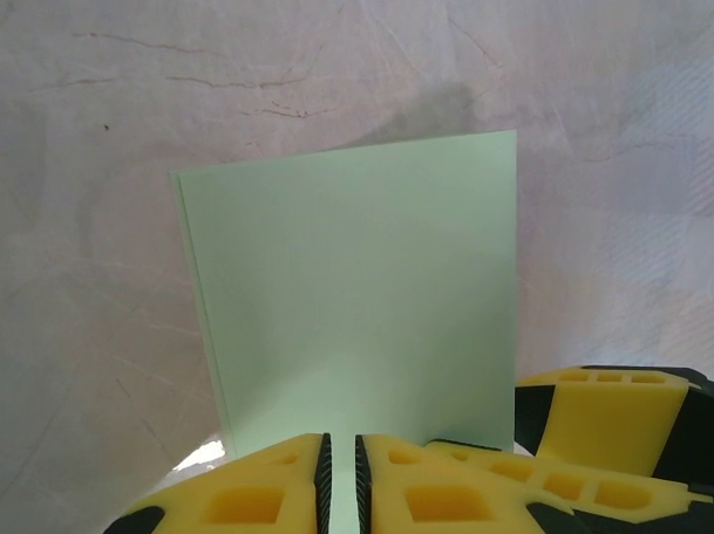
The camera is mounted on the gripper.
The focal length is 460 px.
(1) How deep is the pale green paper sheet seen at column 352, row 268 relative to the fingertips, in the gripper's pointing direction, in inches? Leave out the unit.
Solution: 1.0
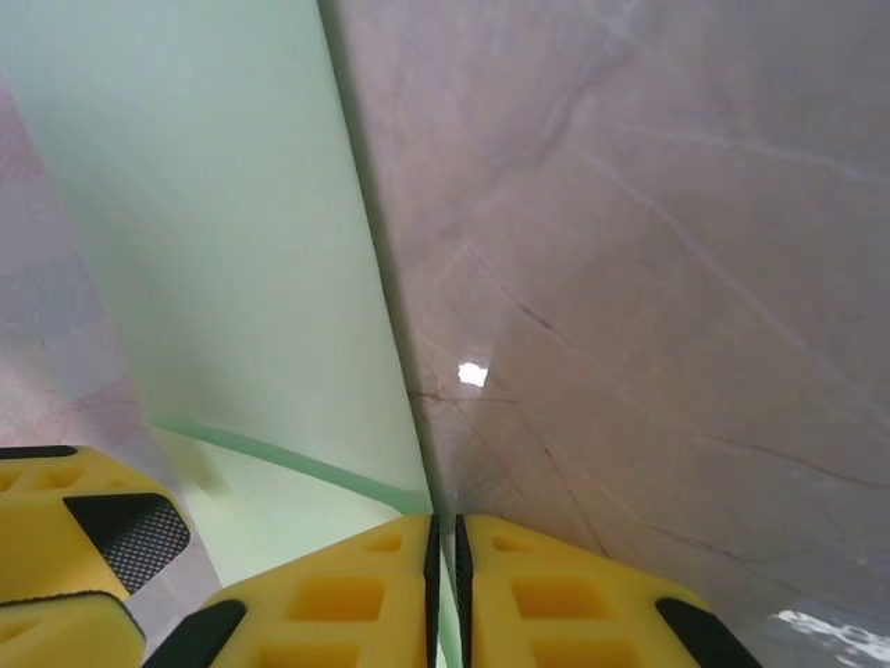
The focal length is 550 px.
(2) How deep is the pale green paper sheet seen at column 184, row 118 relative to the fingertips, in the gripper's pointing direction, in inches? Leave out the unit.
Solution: 1.1
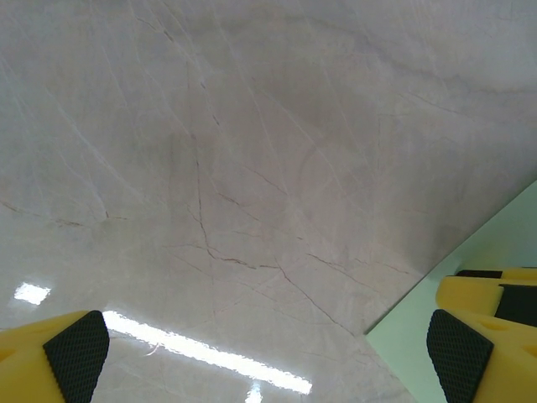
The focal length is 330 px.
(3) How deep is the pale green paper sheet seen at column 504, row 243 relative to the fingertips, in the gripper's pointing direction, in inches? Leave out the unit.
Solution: 3.8
